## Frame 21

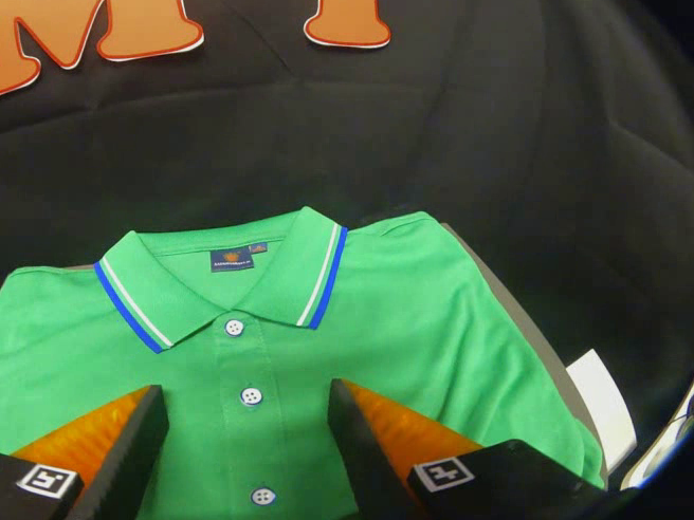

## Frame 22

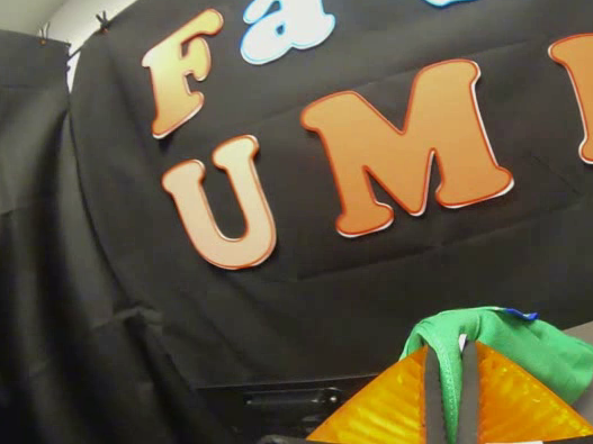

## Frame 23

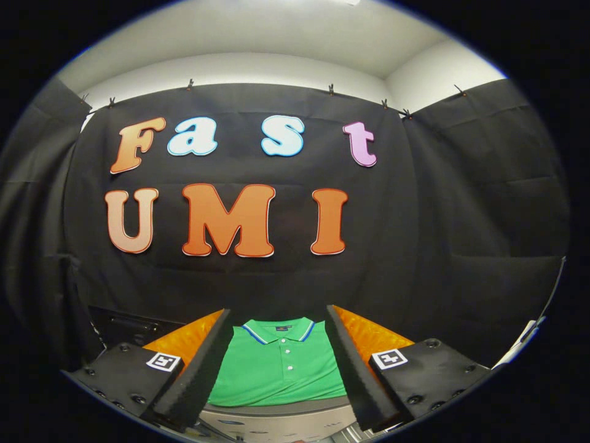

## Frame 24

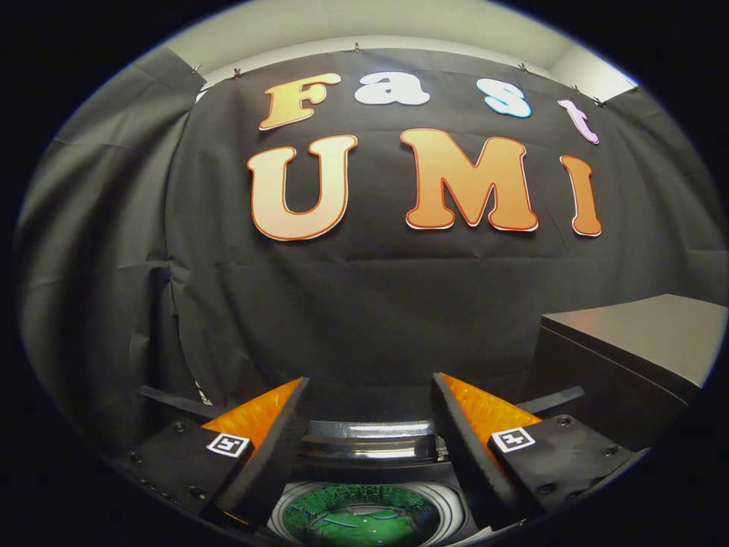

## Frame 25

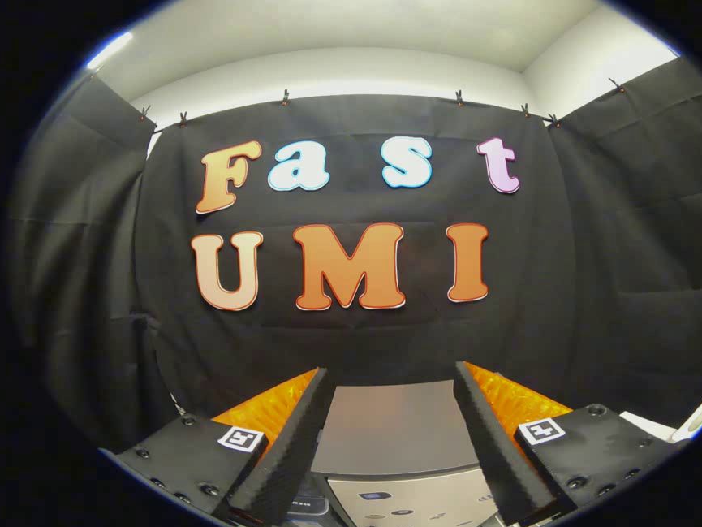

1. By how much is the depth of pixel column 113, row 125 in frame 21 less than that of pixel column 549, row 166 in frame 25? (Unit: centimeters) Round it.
49 centimeters.
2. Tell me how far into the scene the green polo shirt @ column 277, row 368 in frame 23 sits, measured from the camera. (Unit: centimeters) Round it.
Around 27 centimeters.
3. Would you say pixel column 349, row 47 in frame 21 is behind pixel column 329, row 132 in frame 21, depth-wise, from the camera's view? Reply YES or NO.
NO.
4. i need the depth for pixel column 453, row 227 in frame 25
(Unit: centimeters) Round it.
Around 86 centimeters.
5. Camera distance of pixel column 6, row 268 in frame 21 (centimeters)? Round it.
Around 41 centimeters.
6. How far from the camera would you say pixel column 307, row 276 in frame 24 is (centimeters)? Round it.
Around 60 centimeters.
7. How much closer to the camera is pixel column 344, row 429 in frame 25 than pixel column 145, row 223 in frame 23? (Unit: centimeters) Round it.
27 centimeters.
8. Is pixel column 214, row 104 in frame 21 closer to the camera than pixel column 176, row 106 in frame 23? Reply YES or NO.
YES.
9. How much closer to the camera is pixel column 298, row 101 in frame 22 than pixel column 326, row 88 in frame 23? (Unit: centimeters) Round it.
26 centimeters.
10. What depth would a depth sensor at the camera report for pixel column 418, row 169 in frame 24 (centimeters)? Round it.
Around 54 centimeters.
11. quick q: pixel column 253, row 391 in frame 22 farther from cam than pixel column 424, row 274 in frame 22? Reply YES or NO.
NO.
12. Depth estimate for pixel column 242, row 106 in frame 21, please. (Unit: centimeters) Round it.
Around 45 centimeters.
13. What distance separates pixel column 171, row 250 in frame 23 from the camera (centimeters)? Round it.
Around 66 centimeters.
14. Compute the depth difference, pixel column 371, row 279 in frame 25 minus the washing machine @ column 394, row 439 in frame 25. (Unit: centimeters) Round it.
Around 53 centimeters.
